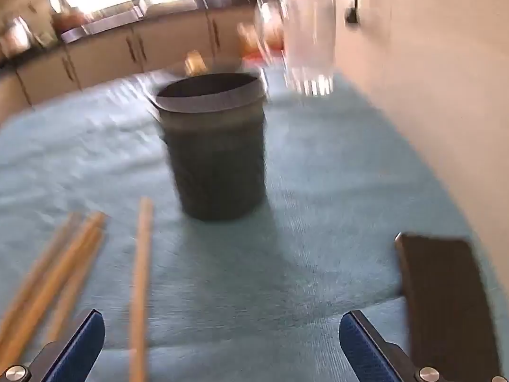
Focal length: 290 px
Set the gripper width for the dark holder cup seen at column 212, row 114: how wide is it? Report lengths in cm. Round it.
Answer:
roughly 7 cm
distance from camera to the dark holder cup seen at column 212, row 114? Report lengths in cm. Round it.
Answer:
Estimated at 16 cm.
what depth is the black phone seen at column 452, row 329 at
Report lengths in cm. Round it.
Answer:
It's 13 cm away.
